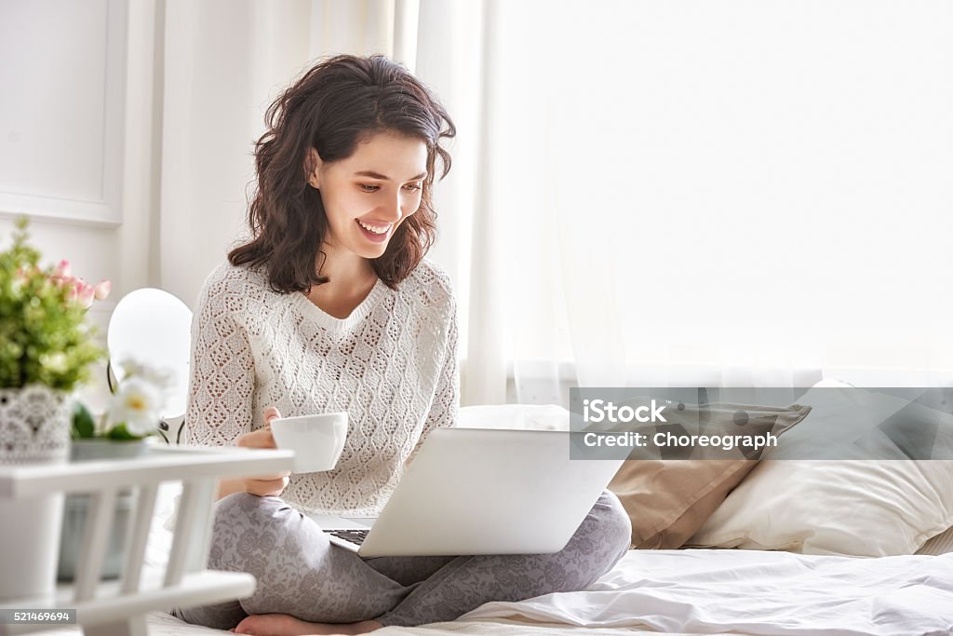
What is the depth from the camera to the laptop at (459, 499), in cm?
266.4
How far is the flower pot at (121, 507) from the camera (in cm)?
212.4
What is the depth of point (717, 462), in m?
3.346
